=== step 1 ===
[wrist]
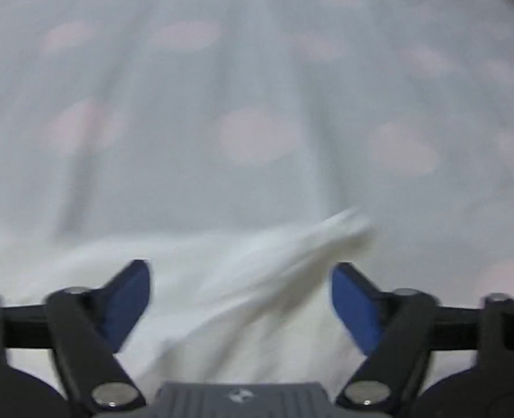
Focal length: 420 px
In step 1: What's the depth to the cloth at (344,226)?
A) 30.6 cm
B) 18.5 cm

A

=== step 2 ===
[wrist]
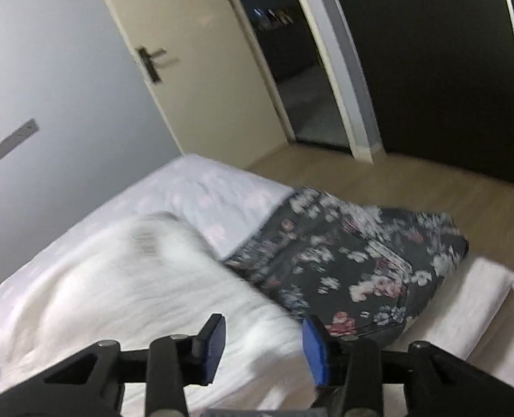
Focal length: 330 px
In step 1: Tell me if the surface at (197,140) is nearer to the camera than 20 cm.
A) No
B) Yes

A

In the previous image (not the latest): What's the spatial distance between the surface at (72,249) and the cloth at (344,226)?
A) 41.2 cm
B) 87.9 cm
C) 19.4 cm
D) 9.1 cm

C

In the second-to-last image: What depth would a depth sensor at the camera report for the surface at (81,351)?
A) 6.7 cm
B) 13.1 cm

A

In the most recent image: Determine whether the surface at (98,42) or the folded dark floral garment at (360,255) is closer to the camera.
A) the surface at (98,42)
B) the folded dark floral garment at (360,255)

B

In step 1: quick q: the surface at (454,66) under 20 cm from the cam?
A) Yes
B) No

B

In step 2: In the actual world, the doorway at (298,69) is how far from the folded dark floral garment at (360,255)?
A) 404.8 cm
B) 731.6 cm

A

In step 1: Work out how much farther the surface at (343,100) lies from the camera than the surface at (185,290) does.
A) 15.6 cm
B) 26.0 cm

A

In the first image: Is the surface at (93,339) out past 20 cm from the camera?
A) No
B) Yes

A

